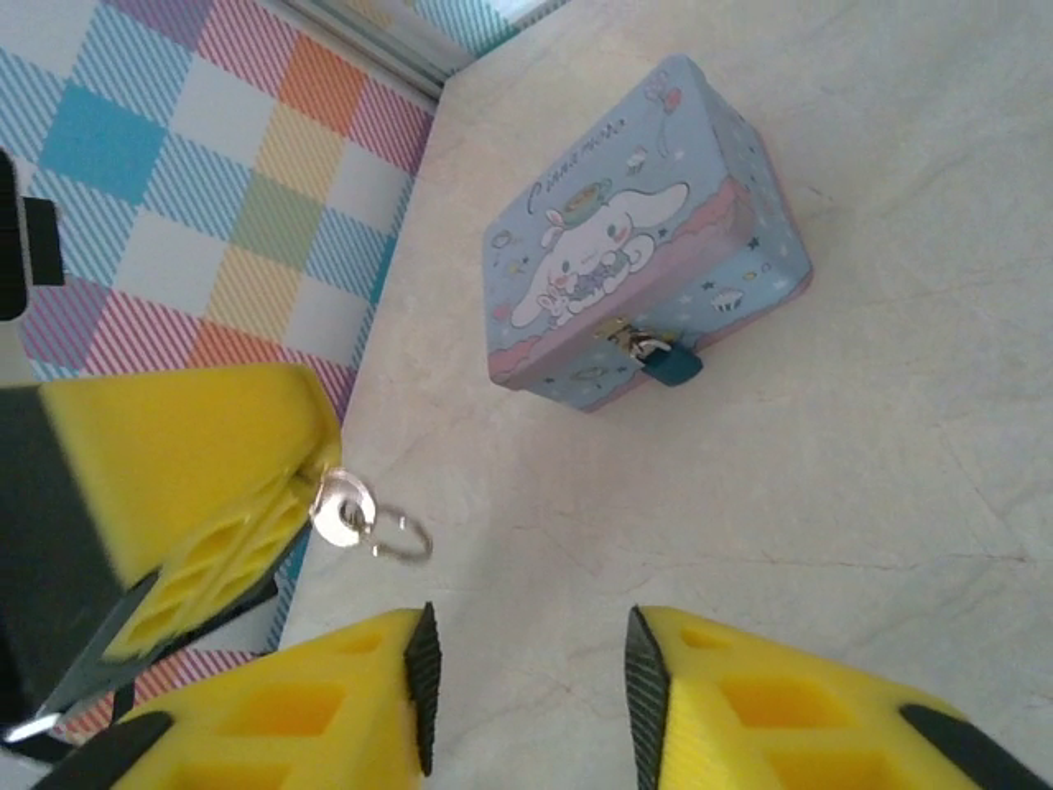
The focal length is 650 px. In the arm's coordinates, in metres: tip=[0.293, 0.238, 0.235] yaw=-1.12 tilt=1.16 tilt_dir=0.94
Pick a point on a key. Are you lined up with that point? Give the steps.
Key: pixel (341, 512)
Where the gripper would land if lowered vertically: (1001, 693)
Offset right in the picture ≈ -0.038 m
Offset up in the picture ≈ 0.025 m
Picture right, in the arm's axes = (cos(yaw), sin(yaw)) = (cos(-1.12), sin(-1.12)) = (0.436, -0.900)
Picture up, in the arm's axes = (-sin(yaw), cos(yaw)) = (0.900, 0.436)
Move = offset right × picture right + offset up × picture up = -0.038 × (0.436, -0.900) + 0.025 × (0.900, 0.436) = (0.006, 0.045) m
Goal = tip + move = (0.293, 0.238) + (0.006, 0.045) = (0.299, 0.283) m
Length of the move = √(0.006² + 0.045²) = 0.045 m
Lined up (within 0.02 m)? 0.045 ≥ 0.02, so no
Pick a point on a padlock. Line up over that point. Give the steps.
Padlock: pixel (668, 359)
Where the gripper would land if lowered vertically: (1001, 693)
Offset right in the picture ≈ -0.098 m
Offset up in the picture ≈ 0.171 m
Picture right, in the arm's axes = (cos(yaw), sin(yaw)) = (cos(-1.12), sin(-1.12)) = (0.436, -0.900)
Picture up, in the arm's axes = (-sin(yaw), cos(yaw)) = (0.900, 0.436)
Move = offset right × picture right + offset up × picture up = -0.098 × (0.436, -0.900) + 0.171 × (0.900, 0.436) = (0.111, 0.163) m
Goal = tip + move = (0.293, 0.238) + (0.111, 0.163) = (0.404, 0.401) m
Length of the move = √(0.111² + 0.163²) = 0.197 m
Already lined up (within 0.02 m)? 0.197 ≥ 0.02, so no
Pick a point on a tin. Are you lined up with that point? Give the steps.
Tin: pixel (626, 231)
Where the gripper would land if lowered vertically: (1001, 693)
Offset right in the picture ≈ -0.079 m
Offset up in the picture ≈ 0.218 m
Picture right, in the arm's axes = (cos(yaw), sin(yaw)) = (cos(-1.12), sin(-1.12)) = (0.436, -0.900)
Picture up, in the arm's axes = (-sin(yaw), cos(yaw)) = (0.900, 0.436)
Move = offset right × picture right + offset up × picture up = -0.079 × (0.436, -0.900) + 0.218 × (0.900, 0.436) = (0.162, 0.166) m
Goal = tip + move = (0.293, 0.238) + (0.162, 0.166) = (0.455, 0.404) m
Length of the move = √(0.162² + 0.166²) = 0.232 m
Lined up (within 0.02 m)? 0.232 ≥ 0.02, so no
